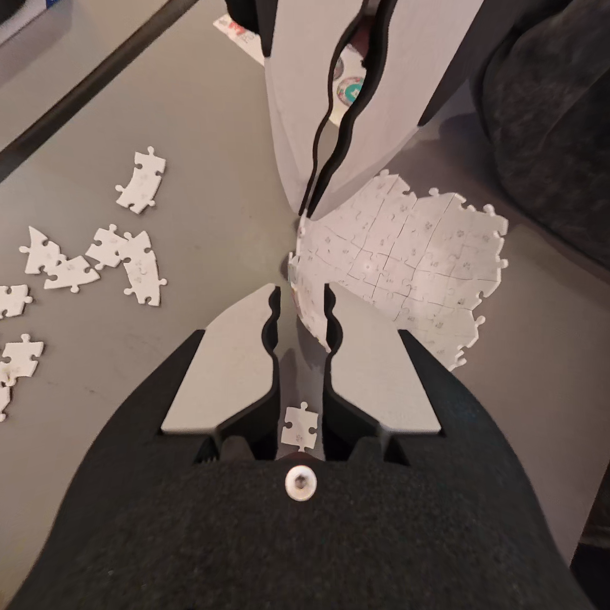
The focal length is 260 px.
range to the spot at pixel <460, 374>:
22 cm
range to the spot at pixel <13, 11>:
25 cm
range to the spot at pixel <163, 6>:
28 cm
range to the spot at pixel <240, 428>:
7 cm
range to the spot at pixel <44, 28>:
26 cm
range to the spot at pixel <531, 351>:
23 cm
